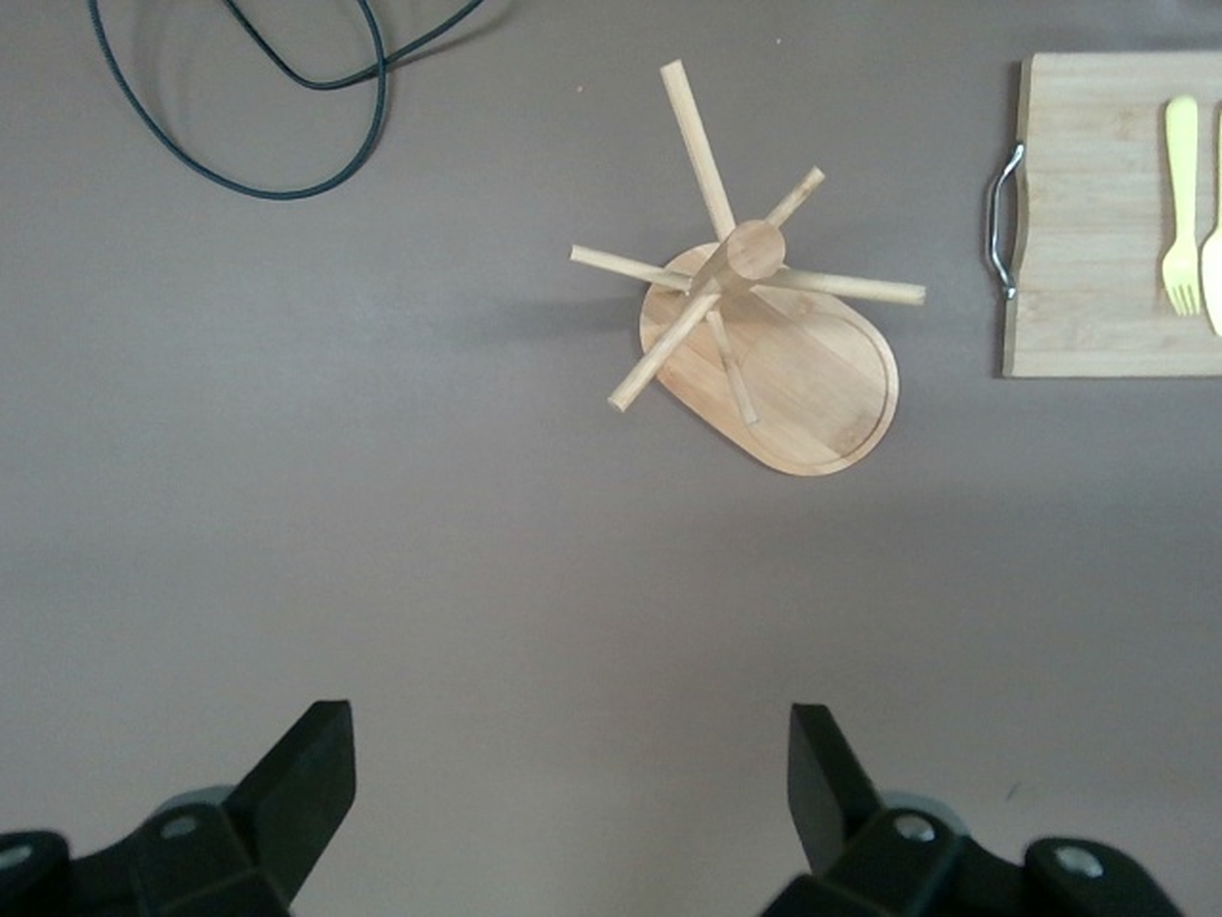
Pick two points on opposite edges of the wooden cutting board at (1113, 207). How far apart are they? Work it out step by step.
True size ≈ 23.7 cm
Edge pixels: (1113, 54), (1113, 375)
Apparent size = 375 - 54 = 321 px
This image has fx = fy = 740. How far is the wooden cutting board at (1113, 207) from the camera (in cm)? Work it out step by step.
Depth = focal length * true size / apparent size = 740 * 23.7 / 321 = 54.6 cm
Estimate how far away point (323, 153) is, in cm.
57.1
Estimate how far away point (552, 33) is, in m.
0.559
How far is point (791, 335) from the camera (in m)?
0.579
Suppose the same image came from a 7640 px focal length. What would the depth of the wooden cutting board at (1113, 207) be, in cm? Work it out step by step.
Depth = focal length * true size / apparent size = 7640 * 23.7 / 321 = 564.1 cm
